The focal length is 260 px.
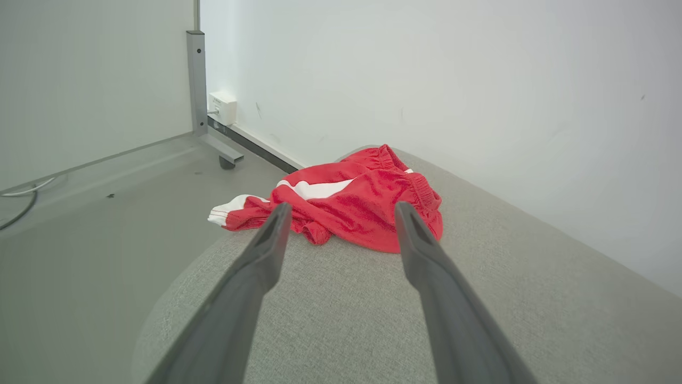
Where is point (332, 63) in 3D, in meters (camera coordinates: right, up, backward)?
(-0.023, 0.362, -0.663)

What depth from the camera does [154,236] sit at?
1.956ft

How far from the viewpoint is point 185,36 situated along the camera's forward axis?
0.633 meters

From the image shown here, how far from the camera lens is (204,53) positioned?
2.204 ft

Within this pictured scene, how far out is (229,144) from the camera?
0.915m

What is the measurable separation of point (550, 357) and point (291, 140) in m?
0.777

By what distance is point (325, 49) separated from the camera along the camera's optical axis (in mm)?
655

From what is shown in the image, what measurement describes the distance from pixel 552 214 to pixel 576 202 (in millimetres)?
52

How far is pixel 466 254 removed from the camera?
31.2cm

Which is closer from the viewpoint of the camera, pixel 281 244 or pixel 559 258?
pixel 281 244

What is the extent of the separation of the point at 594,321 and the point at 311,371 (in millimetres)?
321

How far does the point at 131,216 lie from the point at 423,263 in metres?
0.768

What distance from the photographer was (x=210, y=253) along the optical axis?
0.894ft

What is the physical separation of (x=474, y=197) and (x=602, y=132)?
0.310 meters

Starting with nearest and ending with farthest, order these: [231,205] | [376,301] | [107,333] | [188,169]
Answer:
[376,301] < [231,205] < [107,333] < [188,169]

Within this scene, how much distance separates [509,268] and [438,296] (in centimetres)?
30.6

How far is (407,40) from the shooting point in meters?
0.564

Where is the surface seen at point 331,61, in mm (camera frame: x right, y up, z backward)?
(-26, 367, -661)

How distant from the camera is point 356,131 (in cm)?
71.2

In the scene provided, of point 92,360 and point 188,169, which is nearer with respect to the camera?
point 92,360

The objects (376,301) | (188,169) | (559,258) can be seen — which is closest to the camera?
(376,301)

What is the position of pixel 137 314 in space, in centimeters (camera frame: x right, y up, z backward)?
(-37.8, -20.8, -45.9)

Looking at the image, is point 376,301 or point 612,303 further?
point 612,303
